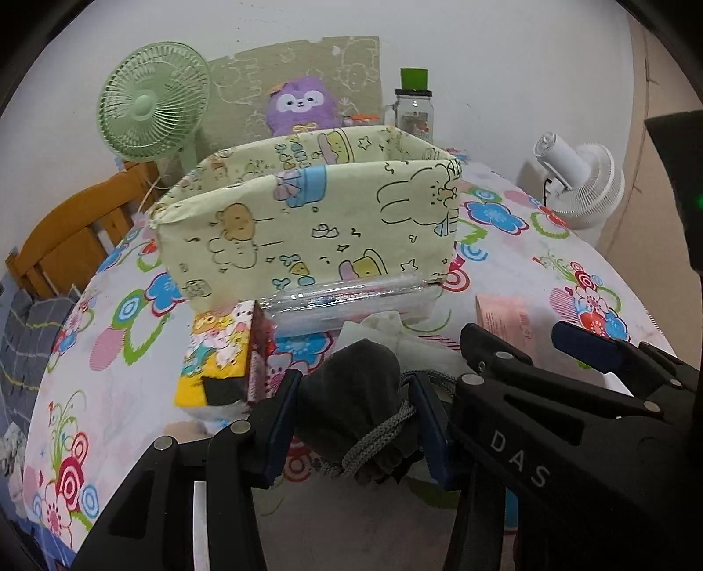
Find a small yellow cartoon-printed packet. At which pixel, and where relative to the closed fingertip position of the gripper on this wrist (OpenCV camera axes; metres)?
(220, 352), offset (-0.077, -0.009, 0.011)

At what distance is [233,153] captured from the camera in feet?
0.731

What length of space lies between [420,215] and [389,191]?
2.6 cm

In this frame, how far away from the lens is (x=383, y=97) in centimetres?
47.6

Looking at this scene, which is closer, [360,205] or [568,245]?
[360,205]

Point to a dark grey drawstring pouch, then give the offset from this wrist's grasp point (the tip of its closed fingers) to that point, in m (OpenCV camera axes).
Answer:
[358, 395], offset (0.002, -0.003, -0.038)

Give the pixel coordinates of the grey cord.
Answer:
[378, 439]

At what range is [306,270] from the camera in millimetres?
169

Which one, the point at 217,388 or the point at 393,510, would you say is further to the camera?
the point at 217,388

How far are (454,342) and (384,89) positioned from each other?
59.3cm

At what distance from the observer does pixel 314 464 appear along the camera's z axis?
0.120 meters

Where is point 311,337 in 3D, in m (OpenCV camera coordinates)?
(-0.028, 0.020, 0.177)

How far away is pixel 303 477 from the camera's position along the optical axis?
0.115 meters

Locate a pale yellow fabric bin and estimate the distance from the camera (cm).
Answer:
[308, 220], 14.4 cm

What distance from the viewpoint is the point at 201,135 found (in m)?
0.454

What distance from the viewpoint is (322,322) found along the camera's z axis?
0.167m

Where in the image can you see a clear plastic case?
(347, 299)

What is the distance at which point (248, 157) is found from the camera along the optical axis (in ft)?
0.756

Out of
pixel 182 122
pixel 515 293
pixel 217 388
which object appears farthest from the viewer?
pixel 182 122

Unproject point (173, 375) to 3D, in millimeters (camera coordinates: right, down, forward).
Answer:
(-130, 50, 159)

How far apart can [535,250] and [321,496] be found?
28.3cm

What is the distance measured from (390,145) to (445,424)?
255 millimetres
